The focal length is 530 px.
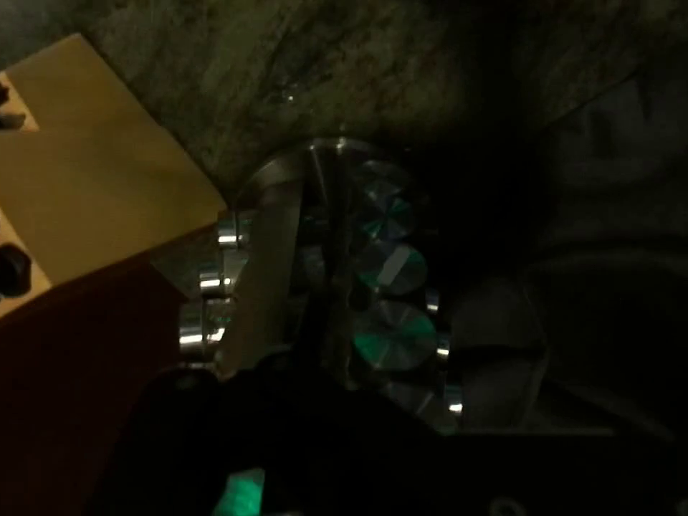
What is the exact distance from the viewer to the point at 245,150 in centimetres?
47.1

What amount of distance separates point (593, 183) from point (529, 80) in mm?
115

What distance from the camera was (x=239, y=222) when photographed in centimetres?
39.3

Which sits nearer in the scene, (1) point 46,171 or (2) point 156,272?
(1) point 46,171

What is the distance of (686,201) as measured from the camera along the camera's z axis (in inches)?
16.98

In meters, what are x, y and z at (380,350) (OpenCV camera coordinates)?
(0.018, 0.045, 0.256)

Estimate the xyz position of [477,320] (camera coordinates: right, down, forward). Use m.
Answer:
(0.129, 0.061, 0.502)

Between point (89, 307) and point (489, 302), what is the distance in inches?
13.92

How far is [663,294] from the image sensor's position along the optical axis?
16.37 inches

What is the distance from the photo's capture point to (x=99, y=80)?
40.9 cm

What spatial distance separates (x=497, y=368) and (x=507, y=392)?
2.6 centimetres

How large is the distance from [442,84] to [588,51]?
117 mm

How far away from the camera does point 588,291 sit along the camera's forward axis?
45.2 centimetres

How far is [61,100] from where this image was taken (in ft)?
1.168

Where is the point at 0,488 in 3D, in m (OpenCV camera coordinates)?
(-0.200, 0.135, 0.317)

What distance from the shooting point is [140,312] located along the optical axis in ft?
1.597

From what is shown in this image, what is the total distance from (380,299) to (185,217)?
19.9 cm

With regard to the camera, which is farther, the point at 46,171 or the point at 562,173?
the point at 562,173

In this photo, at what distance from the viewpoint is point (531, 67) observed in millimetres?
420

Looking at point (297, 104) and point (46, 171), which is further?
point (297, 104)

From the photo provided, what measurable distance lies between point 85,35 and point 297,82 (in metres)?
0.165
